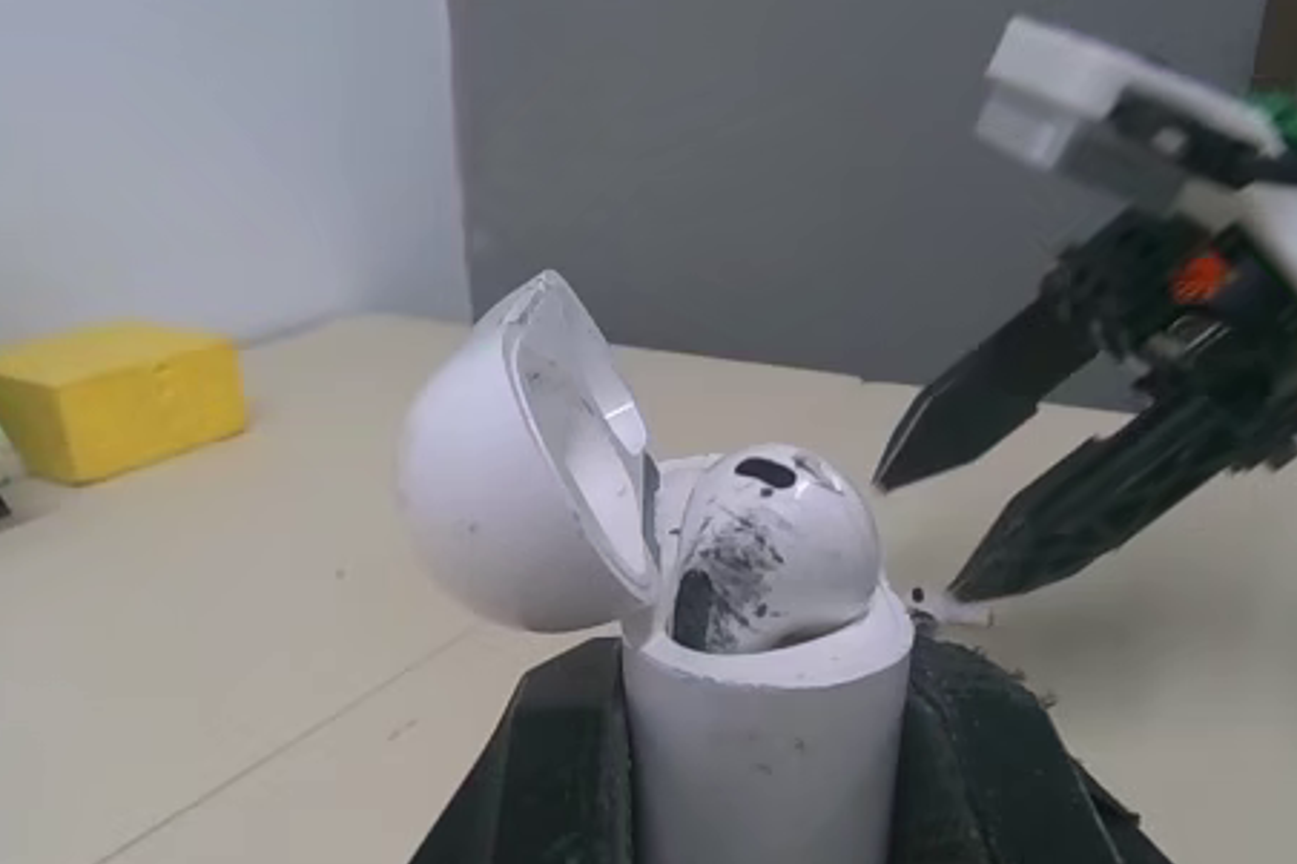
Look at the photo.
Input: In the picture, would the lid at (526, 472) be moved right or left to get to the earbud at (781, 543)?
Output: right
Input: In the robot's view, is the lid at (526, 472) narrower than 30 mm? Reply YES or NO.
Output: YES
Input: Considering the gripper fingers open to 30 mm, is the earbud at (781, 543) too wide to fit between them? Reply YES or NO.
Output: NO
